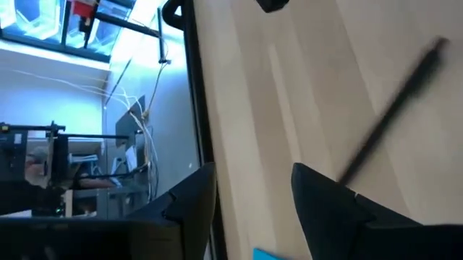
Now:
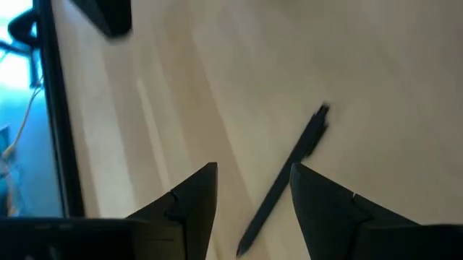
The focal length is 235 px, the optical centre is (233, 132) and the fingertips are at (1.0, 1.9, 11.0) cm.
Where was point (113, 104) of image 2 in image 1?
[243, 72]
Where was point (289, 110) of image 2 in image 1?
out of view
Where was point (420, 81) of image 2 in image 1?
out of view
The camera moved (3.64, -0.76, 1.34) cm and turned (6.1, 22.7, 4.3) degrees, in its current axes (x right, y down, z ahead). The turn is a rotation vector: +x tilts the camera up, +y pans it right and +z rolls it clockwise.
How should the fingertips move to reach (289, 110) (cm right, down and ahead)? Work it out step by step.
Same point in image 1: out of view, so can't triangulate
Depth by eye ≈ 19.4 cm
Right of the camera = (x - centre x) · depth / focal length = (289 - 233) · 19.4 / 235 = 4.6 cm
Down from the camera = (y - centre y) · depth / focal length = (110 - 132) · 19.4 / 235 = -1.8 cm
Offset = (right, down, depth) - fingertips = (4.6, -1.8, 19.4) - (1.0, 1.9, 11.0) = (3.6, -3.7, 8.4) cm
Would closing now pinch that exact spot? no
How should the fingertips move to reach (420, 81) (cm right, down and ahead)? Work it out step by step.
Same point in image 1: out of view, so can't triangulate
Depth by eye ≈ 15.3 cm
Right of the camera = (x - centre x) · depth / focal length = (420 - 233) · 15.3 / 235 = 12.2 cm
Down from the camera = (y - centre y) · depth / focal length = (81 - 132) · 15.3 / 235 = -3.3 cm
Offset = (right, down, depth) - fingertips = (12.2, -3.3, 15.3) - (1.0, 1.9, 11.0) = (11.2, -5.2, 4.3) cm
Would closing now pinch that exact spot? no
